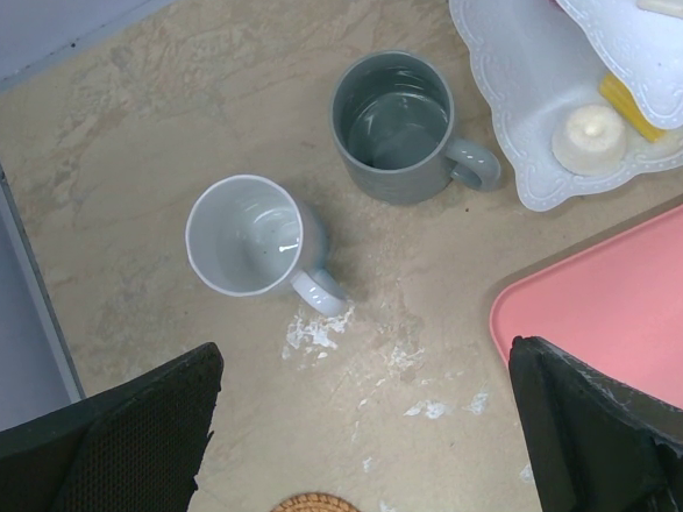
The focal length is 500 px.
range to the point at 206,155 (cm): 47
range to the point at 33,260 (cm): 51
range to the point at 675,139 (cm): 37
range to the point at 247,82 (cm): 47
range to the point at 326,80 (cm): 45
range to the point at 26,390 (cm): 49
